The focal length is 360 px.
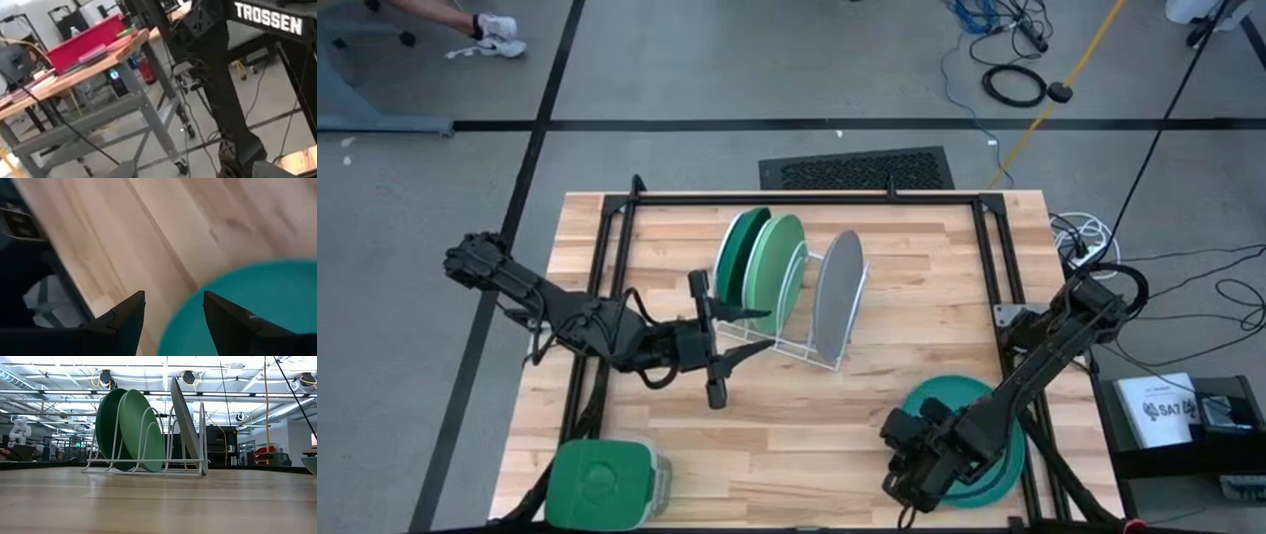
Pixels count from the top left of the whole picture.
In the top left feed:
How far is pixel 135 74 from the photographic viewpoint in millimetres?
2534

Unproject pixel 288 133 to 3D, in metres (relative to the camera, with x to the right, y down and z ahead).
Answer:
(0.882, 0.302, 2.365)

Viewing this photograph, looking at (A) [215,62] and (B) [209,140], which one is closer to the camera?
(A) [215,62]

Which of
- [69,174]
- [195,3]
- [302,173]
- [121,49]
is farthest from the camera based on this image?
[69,174]

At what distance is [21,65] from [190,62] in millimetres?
4190

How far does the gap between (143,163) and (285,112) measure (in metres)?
1.265

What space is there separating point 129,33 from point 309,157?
2.156 m

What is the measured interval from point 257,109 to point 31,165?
6.188 ft

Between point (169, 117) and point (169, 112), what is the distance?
0.048m

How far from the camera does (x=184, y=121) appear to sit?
2.887 metres

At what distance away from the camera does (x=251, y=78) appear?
369.6 cm

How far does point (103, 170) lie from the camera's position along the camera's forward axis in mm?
3316

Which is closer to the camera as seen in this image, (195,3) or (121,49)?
(195,3)

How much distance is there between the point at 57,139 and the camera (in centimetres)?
266.7

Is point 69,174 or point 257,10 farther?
point 69,174

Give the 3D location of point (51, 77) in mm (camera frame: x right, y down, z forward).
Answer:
(-814, -84, 2746)

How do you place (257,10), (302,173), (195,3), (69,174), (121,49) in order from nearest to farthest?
(257,10) → (195,3) → (302,173) → (121,49) → (69,174)

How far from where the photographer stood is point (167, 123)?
2635 mm

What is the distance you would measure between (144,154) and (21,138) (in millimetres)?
1066

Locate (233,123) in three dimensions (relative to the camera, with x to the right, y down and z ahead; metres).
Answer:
(0.130, 0.060, 0.608)

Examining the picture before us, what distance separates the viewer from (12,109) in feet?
8.289

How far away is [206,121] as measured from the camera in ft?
9.551

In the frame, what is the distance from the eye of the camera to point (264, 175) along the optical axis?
9.4 cm
